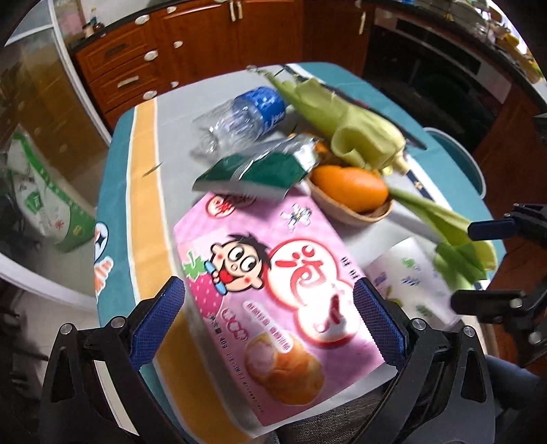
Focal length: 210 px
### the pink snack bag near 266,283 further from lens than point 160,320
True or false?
true

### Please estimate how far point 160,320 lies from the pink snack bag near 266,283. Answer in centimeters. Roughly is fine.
Just about 8 cm.

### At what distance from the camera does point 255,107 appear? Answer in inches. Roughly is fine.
I'd estimate 9 in.

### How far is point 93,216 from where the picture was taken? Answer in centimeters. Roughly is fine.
It's about 75 cm away.

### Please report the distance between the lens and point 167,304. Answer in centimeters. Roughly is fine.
The depth is 9 cm.

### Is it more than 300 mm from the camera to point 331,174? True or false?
false

